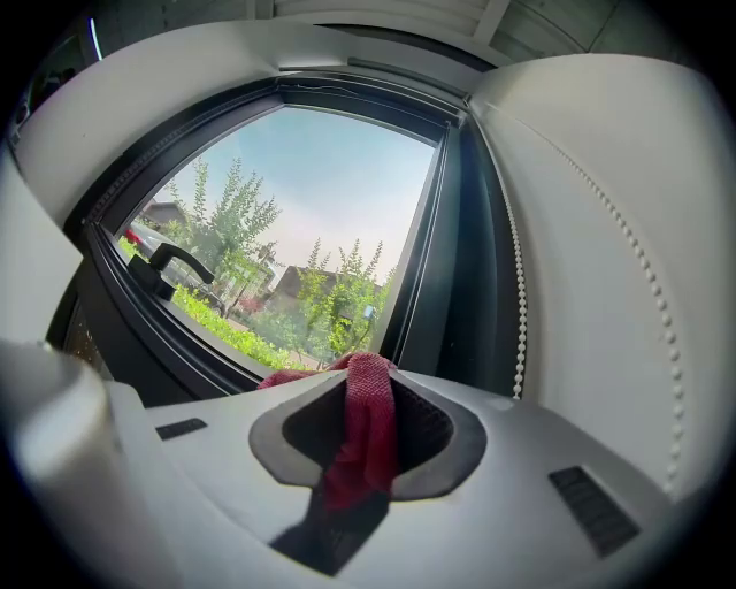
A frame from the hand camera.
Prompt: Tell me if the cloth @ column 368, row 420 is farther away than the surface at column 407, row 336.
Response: Nope

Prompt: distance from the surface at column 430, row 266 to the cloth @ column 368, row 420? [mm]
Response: 131 mm

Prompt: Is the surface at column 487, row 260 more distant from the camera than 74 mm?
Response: Yep

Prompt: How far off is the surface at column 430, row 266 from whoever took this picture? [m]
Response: 0.155 m

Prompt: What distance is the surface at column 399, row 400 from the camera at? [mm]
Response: 82 mm

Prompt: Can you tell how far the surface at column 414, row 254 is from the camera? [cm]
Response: 19.2 cm

